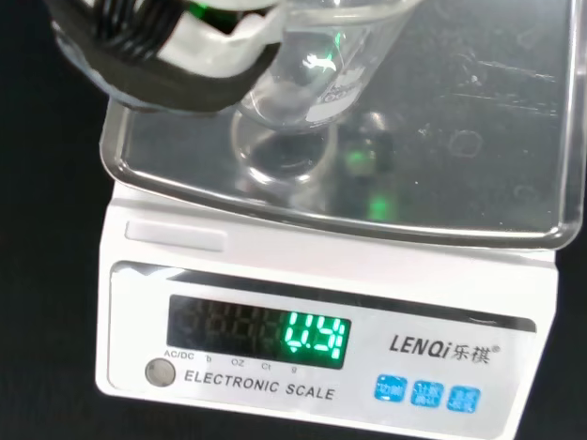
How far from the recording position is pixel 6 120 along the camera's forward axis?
0.800 ft

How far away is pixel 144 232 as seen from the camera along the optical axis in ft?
0.772

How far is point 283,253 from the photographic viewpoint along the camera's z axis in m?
0.235

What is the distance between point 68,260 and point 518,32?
8.38 inches

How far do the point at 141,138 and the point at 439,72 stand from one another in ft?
0.401

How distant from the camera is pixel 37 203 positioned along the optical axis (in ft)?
0.810

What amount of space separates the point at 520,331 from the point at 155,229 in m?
0.157

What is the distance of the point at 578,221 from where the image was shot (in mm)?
221

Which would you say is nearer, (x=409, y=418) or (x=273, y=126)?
(x=273, y=126)

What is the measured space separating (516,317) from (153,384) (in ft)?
0.517

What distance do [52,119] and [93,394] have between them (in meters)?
0.122

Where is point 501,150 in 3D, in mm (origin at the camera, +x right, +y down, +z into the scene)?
(83, -28, 231)

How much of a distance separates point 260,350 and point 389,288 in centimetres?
6.2

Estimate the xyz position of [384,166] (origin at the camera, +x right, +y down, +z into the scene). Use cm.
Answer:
(3.6, -2.1, 22.8)

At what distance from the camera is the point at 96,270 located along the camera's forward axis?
0.251 meters

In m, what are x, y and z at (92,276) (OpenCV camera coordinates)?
(-0.087, 0.025, 0.252)

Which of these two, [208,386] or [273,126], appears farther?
[208,386]

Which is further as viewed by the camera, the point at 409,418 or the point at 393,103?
the point at 409,418

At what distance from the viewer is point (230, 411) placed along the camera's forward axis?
0.855ft

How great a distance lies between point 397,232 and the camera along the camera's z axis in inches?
8.74

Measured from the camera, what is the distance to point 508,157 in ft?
0.755
